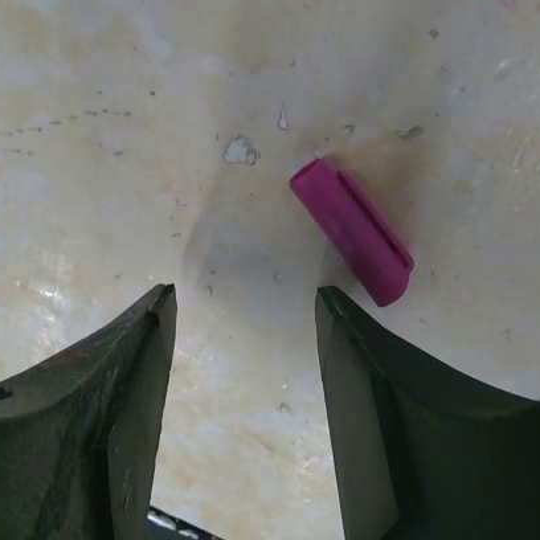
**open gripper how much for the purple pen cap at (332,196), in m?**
approximately 0.015 metres

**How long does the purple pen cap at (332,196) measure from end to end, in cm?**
approximately 4.1 centimetres

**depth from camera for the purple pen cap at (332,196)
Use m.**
approximately 0.131 metres

